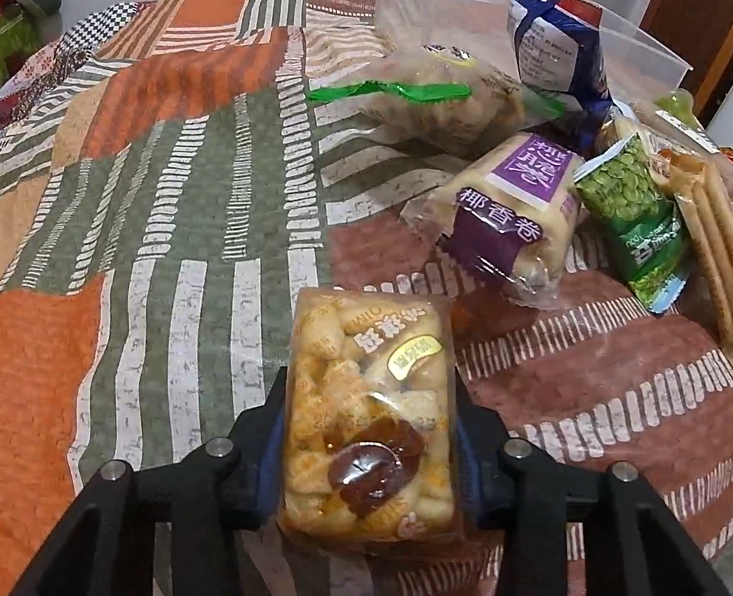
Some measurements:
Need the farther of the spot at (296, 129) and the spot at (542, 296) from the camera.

spot at (296, 129)

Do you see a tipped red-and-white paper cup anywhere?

No.

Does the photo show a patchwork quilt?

Yes.

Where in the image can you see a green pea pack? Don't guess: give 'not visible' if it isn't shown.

(637, 218)

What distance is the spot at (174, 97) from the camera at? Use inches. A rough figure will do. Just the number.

8

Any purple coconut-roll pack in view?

Yes.

